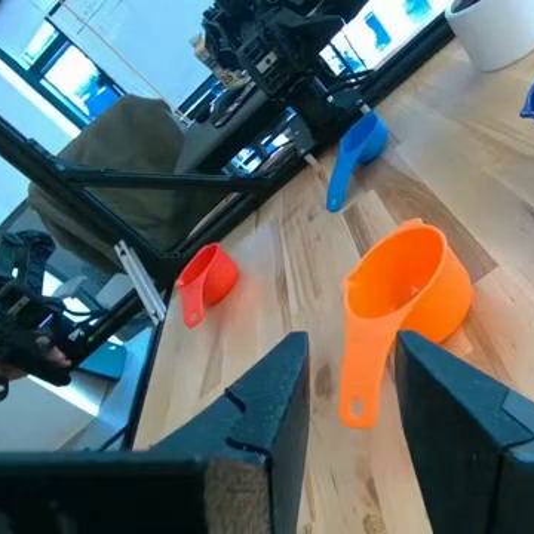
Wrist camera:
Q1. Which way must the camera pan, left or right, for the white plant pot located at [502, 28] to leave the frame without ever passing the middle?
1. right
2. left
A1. 2

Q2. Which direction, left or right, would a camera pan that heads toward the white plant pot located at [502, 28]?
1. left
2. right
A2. 2

